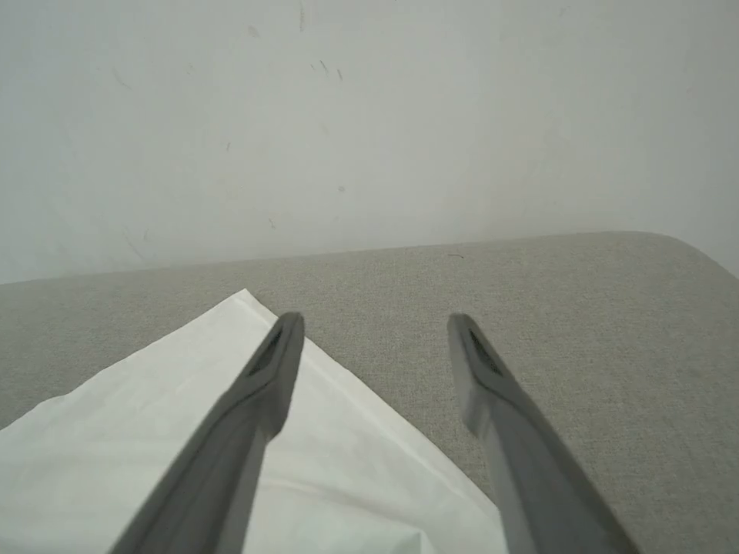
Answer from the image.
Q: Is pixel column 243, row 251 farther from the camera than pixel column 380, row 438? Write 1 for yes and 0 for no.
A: 1
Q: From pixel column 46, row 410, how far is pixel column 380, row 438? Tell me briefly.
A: Straight-line distance, pixel column 46, row 410 to pixel column 380, row 438: 27.7 cm.
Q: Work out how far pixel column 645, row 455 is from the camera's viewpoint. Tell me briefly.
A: Seen from the camera, pixel column 645, row 455 lies at a depth of 22.4 cm.
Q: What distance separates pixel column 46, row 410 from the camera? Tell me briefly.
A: Pixel column 46, row 410 lies at roughly 30.7 cm from the camera.
